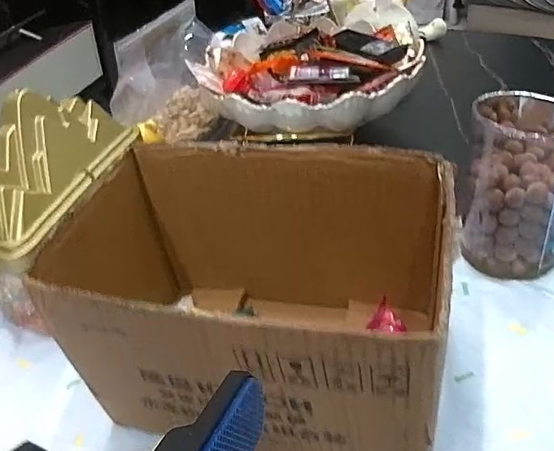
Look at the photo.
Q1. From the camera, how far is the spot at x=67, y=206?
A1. It's 0.415m away.

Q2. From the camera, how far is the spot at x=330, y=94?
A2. It's 0.531m away.

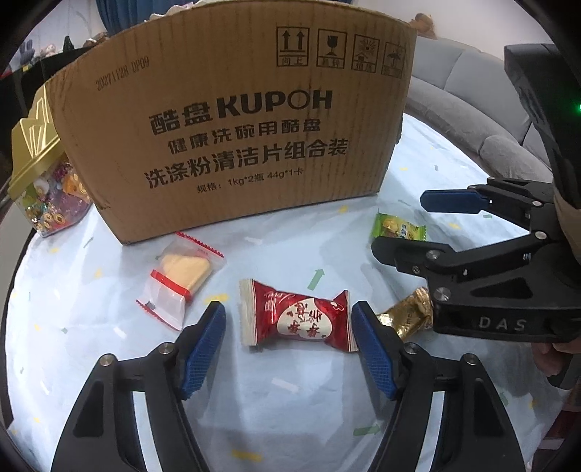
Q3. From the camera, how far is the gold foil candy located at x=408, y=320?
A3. It's 0.113m away.

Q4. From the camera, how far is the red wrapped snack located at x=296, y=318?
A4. It's 0.105m away.

